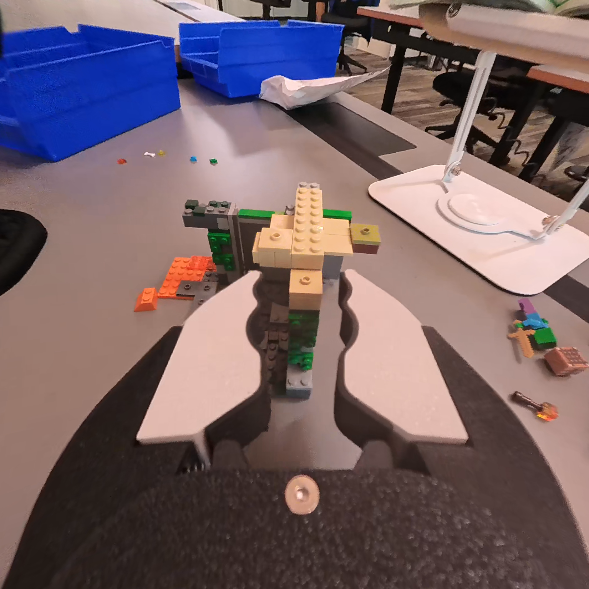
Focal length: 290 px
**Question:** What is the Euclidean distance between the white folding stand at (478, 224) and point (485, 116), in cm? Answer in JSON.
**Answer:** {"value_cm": 312.6}

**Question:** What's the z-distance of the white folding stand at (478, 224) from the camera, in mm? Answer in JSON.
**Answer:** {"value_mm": 317}

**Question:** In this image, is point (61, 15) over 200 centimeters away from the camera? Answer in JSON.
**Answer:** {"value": false}

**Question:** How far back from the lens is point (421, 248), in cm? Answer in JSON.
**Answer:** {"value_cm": 30.1}

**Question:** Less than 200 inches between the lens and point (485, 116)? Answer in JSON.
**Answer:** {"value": true}

